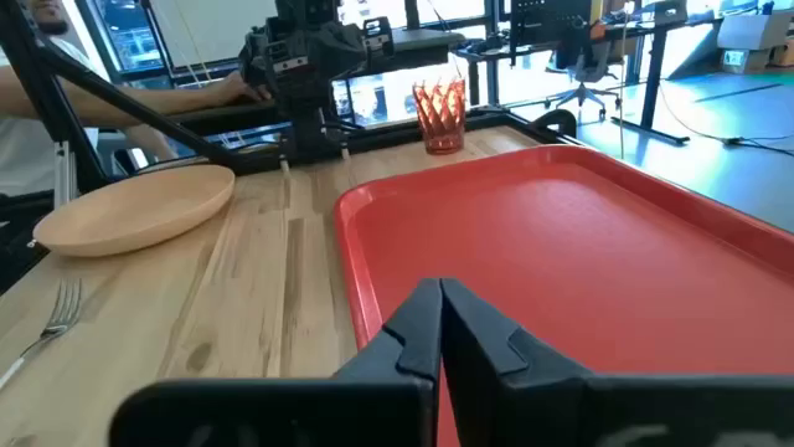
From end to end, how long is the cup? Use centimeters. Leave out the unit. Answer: 11.4
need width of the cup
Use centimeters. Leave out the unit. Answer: 7.4
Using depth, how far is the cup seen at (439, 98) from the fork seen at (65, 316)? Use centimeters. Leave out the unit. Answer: 54.7
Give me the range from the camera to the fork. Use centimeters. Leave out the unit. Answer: 39.1
